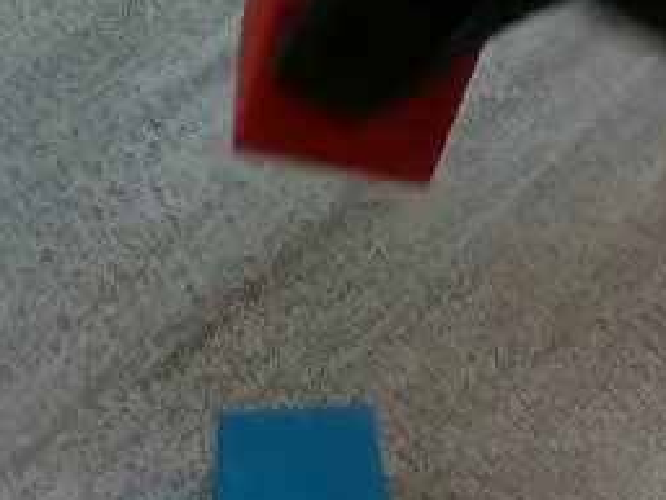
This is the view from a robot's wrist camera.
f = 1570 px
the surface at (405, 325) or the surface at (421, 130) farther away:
The surface at (405, 325)
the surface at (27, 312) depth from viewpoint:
0.468 m
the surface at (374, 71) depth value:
0.262 m
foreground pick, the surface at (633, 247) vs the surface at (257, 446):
The surface at (257, 446)
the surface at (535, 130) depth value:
0.529 m
